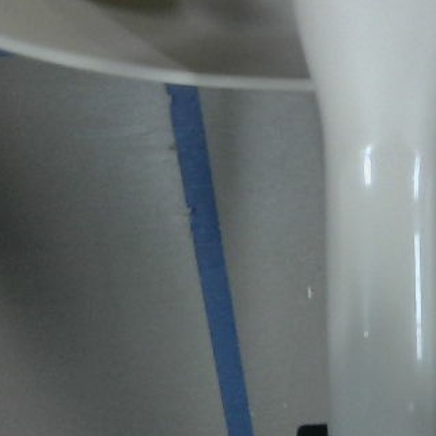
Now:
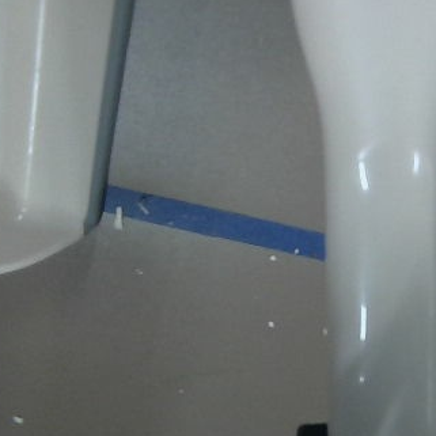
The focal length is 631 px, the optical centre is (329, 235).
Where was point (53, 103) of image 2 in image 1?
out of view
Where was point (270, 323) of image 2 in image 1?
out of view
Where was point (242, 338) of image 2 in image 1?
out of view
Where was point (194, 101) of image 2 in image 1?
out of view
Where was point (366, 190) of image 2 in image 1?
moved
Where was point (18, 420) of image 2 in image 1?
hidden
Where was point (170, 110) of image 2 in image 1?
out of view
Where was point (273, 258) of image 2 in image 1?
out of view
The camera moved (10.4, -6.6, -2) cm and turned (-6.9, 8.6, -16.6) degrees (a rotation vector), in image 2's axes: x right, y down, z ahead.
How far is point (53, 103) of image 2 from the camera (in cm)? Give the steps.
Same point in image 1: out of view, so can't triangulate
Depth ≈ 17.8 cm
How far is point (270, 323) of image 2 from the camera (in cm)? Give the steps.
Same point in image 1: out of view, so can't triangulate
Depth ≈ 21.7 cm
